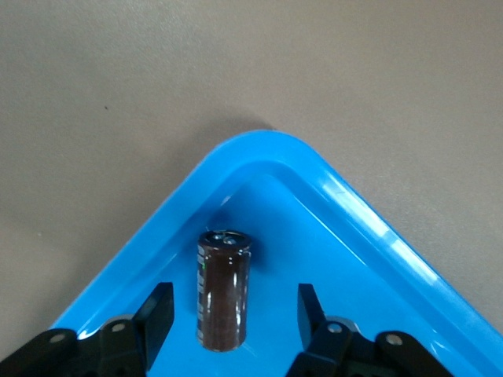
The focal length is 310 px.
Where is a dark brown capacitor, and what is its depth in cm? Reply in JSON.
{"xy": [223, 287], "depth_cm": 15.8}
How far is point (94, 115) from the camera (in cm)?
17.1
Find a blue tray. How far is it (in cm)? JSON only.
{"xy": [354, 212], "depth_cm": 14.8}
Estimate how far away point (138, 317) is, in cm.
12.1
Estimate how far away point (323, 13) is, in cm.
15.9
